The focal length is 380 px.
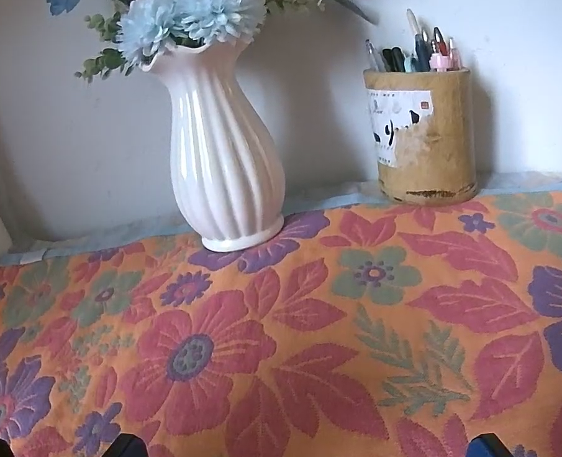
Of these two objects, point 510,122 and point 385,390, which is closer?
point 385,390

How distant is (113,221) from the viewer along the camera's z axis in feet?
1.511

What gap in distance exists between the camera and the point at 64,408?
0.635 ft

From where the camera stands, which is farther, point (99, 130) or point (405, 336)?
point (99, 130)

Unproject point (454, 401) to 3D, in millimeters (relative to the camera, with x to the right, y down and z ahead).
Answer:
(79, 74, 146)

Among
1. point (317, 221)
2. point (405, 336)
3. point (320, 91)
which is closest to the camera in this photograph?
point (405, 336)

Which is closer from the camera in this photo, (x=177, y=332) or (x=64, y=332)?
(x=177, y=332)

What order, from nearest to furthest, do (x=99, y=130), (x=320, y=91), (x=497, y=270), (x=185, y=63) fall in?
(x=497, y=270)
(x=185, y=63)
(x=320, y=91)
(x=99, y=130)

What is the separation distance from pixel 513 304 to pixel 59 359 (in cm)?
31.0

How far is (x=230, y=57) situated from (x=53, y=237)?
0.377 metres

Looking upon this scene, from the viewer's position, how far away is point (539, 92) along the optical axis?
1.077 feet

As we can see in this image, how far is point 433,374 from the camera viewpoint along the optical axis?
0.163 metres

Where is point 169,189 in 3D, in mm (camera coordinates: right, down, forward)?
(-129, -50, 434)

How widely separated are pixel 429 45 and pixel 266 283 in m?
0.255

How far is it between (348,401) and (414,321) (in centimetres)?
6.4

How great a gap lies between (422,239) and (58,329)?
29.8 centimetres

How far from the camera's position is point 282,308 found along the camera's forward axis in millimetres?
234

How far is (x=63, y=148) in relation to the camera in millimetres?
419

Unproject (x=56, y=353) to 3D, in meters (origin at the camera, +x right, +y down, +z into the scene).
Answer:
(-0.173, 0.083, 0.245)

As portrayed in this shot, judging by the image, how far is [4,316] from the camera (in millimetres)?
325

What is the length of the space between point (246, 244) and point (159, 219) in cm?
15.9

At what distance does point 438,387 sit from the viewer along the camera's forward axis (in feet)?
0.511

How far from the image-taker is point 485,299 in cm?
20.1
